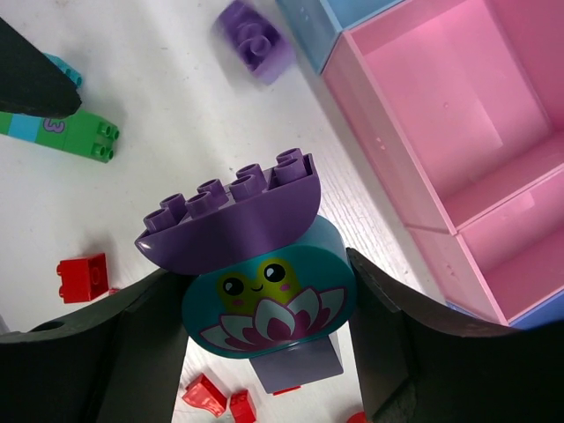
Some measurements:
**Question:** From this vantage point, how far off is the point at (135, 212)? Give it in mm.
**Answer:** 281 mm.

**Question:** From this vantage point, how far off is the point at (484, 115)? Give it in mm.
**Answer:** 300 mm.

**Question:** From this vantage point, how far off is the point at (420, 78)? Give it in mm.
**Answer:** 295 mm.

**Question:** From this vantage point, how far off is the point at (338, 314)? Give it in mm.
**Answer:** 121 mm.

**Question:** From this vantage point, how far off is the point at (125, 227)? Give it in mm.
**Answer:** 280 mm.

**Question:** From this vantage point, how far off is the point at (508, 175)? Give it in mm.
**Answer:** 270 mm.

